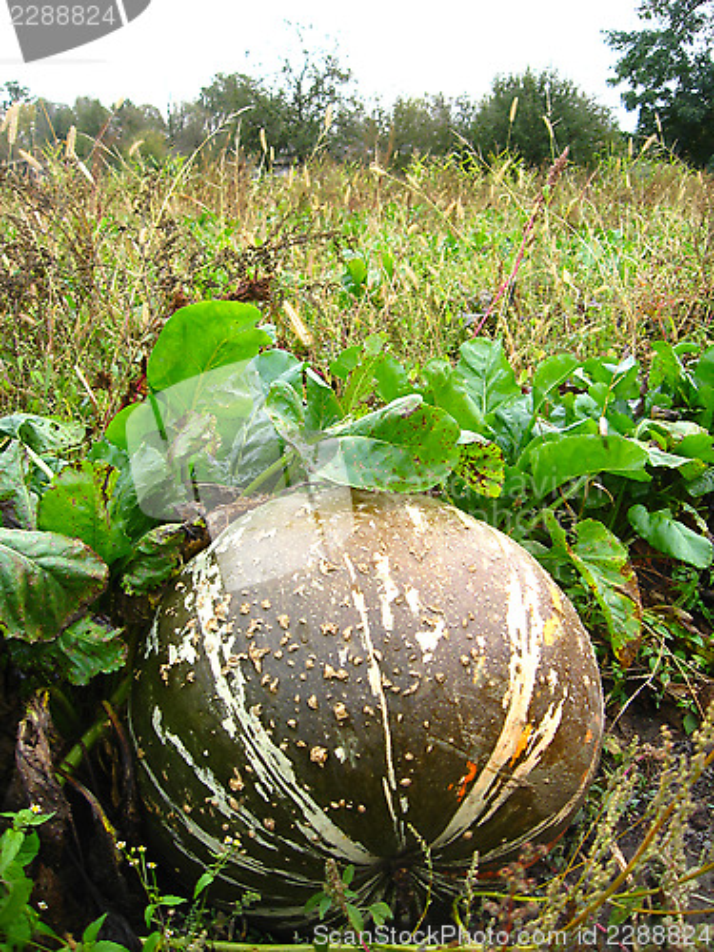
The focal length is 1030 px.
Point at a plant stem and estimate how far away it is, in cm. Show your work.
Position in the image: (526, 237)
Edges: (476, 336), (568, 147)
Apparent size = √((568 − 476)² + (336 − 147)²) = 210 px
Actual size ≈ 50.0 cm
Distance = focal length × actual size ÷ apparent size = 1030 × 50.0 ÷ 210 = 245.2 cm
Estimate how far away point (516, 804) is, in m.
1.727
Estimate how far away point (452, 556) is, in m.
1.789
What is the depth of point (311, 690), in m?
1.677
